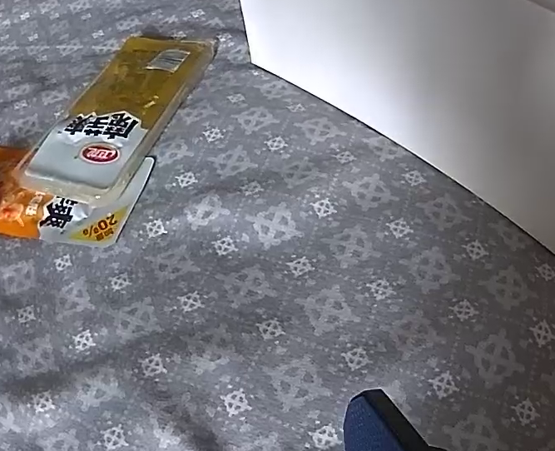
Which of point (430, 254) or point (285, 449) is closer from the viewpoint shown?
point (285, 449)

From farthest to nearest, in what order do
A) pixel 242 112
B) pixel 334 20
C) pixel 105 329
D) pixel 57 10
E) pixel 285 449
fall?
pixel 57 10, pixel 242 112, pixel 334 20, pixel 105 329, pixel 285 449

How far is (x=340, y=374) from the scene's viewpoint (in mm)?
202

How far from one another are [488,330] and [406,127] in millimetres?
112

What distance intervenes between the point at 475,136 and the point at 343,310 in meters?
0.10

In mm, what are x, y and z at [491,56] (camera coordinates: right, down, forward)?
(93, -68, 193)

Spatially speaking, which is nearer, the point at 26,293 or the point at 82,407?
the point at 82,407

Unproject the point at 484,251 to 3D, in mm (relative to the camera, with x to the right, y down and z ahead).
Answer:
(101, 11, 233)

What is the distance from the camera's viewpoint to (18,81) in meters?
0.36

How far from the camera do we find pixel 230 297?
22.9cm

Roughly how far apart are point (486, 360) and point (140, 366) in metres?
0.15

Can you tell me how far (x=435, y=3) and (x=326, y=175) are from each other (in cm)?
10.4

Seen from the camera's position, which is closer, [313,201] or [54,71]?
[313,201]

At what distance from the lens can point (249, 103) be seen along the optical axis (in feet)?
1.01

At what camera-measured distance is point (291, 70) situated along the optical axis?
309 mm

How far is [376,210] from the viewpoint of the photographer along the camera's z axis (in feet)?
0.83

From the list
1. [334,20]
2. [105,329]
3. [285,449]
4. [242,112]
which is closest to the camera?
[285,449]

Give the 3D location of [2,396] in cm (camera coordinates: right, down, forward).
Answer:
(-12.2, 8.0, 20.1)

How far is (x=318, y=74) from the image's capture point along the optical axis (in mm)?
292

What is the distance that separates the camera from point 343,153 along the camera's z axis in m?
0.27

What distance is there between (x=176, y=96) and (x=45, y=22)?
0.22m

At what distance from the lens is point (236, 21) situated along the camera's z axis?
38.0cm
